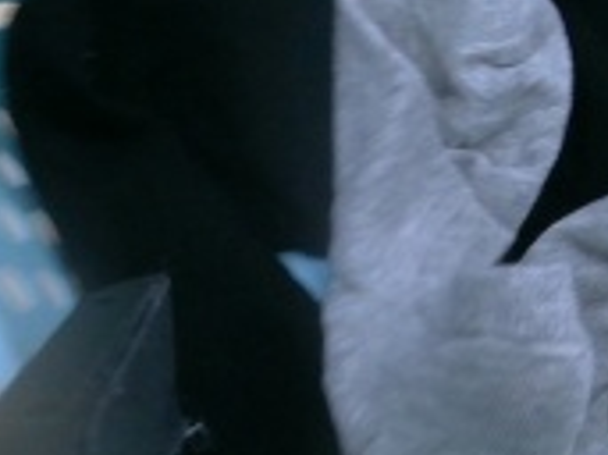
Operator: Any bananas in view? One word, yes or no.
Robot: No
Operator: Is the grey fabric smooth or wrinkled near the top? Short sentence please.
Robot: The grey fabric is wrinkled and bunched near the top.
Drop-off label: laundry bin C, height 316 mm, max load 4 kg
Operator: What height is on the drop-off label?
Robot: 316 mm
Operator: Using depth, how far is the point at pixel (161, 83) from the point at pixel (442, 296)? [inches]
Robot: 3.4 inches
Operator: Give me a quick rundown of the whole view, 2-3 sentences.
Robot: It's a blurry close-up with heathered grey fabric filling most of the right side and a large black area next to it on the left. A dark, slightly shiny piece pokes in at the bottom left, probably part of the gripper. A blue surface with pale spots shows along the left edge.
